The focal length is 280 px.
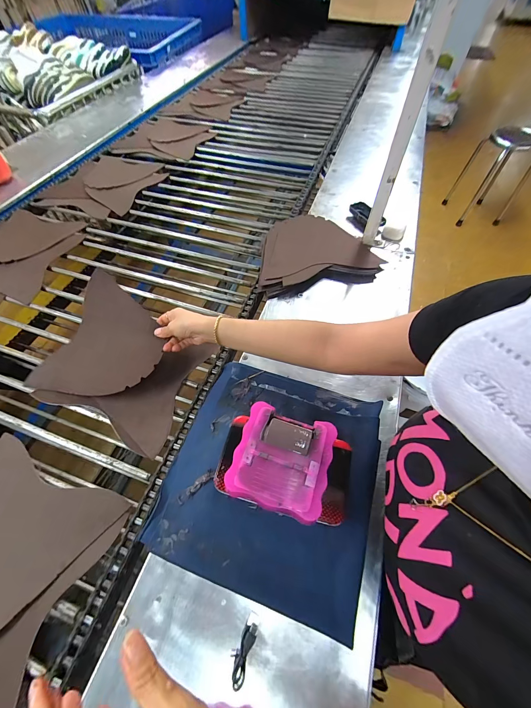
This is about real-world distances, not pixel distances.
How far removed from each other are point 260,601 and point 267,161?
1204 millimetres

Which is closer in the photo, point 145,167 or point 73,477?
point 73,477

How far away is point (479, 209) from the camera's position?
192.6 centimetres

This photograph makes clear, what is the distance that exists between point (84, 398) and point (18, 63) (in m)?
1.664

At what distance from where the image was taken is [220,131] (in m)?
1.144

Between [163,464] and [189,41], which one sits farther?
[189,41]

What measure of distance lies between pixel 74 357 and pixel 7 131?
144.5 cm

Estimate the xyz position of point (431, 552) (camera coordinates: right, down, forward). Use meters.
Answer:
(0.136, 0.163, 0.230)

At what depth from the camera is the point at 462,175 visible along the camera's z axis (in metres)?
2.037

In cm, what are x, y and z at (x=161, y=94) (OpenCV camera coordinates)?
(-57.5, -143.7, 155.1)

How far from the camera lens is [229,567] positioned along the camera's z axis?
36.1cm

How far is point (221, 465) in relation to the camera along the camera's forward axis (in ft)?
1.137

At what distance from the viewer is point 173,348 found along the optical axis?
20.43 inches

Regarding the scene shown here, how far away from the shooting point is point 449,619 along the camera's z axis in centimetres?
20.1

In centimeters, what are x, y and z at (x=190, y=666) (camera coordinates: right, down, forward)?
(-8.6, 35.6, 31.9)

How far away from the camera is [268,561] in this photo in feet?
1.197

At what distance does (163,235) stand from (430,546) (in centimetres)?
84.5

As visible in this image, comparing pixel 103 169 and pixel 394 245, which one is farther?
pixel 103 169

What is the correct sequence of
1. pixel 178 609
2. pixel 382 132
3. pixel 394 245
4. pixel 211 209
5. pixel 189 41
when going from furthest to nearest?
pixel 189 41 → pixel 382 132 → pixel 211 209 → pixel 394 245 → pixel 178 609

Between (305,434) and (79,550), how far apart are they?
1.188 ft

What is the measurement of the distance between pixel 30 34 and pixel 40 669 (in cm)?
238.8

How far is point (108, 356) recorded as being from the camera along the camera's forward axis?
1.774 feet

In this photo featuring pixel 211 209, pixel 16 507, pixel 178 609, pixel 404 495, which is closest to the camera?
pixel 404 495
